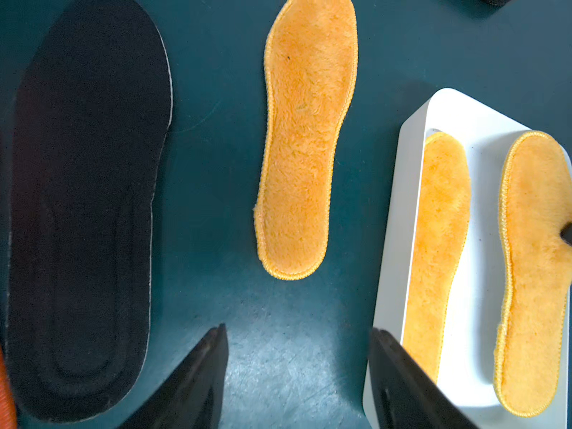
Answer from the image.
sensor-to-point at column 313, row 163 distance: 18.4 cm
Euclidean distance the point at column 559, row 124 to the point at column 287, row 350: 40.8 cm
the point at column 331, row 221 camera range: 19.2 cm
the point at column 313, row 163 → the point at column 324, row 52 length: 8.7 cm
the point at column 261, row 413–the point at column 331, row 221 distance: 13.7 cm
